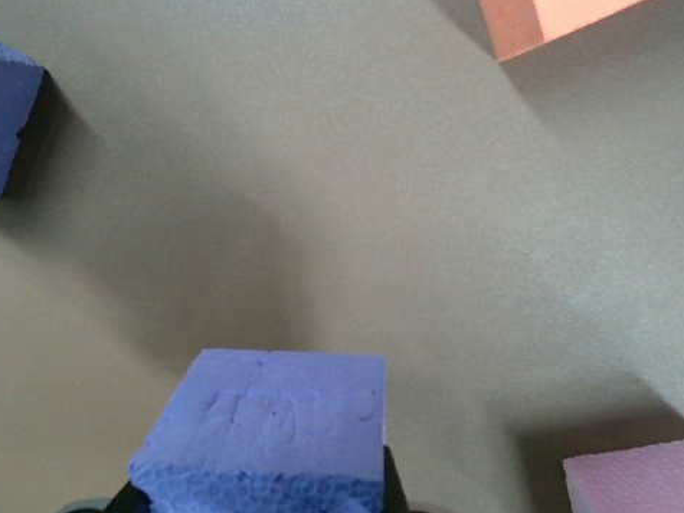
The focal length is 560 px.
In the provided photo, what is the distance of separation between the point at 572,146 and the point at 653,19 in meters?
0.05

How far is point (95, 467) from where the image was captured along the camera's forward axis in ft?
0.84

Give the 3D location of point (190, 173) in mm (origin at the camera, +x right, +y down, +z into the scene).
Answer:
(-60, -33, 221)

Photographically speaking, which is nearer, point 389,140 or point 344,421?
point 344,421

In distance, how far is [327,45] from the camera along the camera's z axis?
0.679 feet

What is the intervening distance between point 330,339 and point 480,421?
7.4 centimetres

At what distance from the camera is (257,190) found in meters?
0.22

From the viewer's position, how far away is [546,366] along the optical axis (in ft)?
0.76

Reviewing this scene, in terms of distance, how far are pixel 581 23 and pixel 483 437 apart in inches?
6.54

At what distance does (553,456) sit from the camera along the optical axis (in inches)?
9.53

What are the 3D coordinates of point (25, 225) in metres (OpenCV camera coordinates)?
(-0.135, -0.013, 0.229)

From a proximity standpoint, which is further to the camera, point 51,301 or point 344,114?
point 51,301

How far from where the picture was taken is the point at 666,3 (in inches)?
7.83

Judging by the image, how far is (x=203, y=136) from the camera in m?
0.22

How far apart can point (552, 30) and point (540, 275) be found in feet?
0.34

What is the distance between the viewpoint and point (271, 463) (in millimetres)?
124

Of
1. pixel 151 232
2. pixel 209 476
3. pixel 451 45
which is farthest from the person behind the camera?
pixel 151 232
